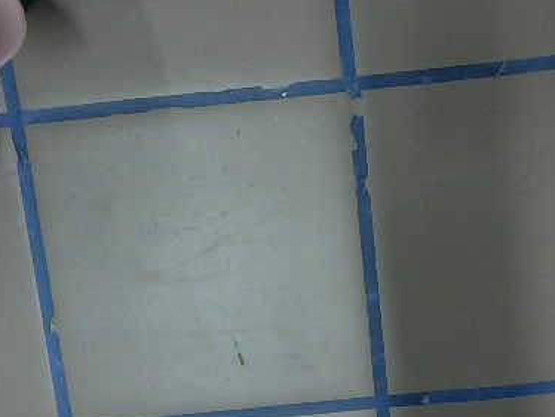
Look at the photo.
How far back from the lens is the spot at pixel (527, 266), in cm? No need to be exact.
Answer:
The depth is 49 cm.
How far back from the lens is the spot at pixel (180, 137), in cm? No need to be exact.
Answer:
The depth is 50 cm.
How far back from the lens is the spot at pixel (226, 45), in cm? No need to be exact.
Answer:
The depth is 48 cm.
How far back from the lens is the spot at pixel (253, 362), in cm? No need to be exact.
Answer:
The depth is 52 cm.
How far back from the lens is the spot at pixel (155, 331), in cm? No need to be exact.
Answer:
The depth is 53 cm.
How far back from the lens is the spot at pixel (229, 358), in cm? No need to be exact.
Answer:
The depth is 53 cm.
